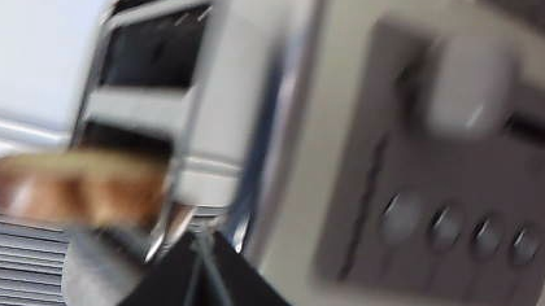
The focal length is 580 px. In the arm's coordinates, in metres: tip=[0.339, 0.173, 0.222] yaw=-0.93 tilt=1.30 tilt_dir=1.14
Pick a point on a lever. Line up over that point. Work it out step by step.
Lever: at (462, 84)
Spot straight below the gripper: (317, 270)
Offset right in the picture ≈ 0.030 m
Offset up in the picture ≈ 0.056 m
Picture right, in the arm's axes = (cos(yaw), sin(yaw)) = (cos(-0.93), sin(-0.93)) = (0.598, -0.802)
Picture up, in the arm's axes = (-sin(yaw), cos(yaw)) = (0.802, 0.598)
Move = offset right · picture right + offset up · picture up = 0.030 · (0.598, -0.802) + 0.056 · (0.802, 0.598) = (0.063, 0.009) m
New position = tip + move = (0.339, 0.173) + (0.063, 0.009) = (0.402, 0.182) m
Distance to move = √(0.063² + 0.009²) = 0.064 m
Already lined up (within 0.02 m)? 0.064 ≥ 0.02, so no
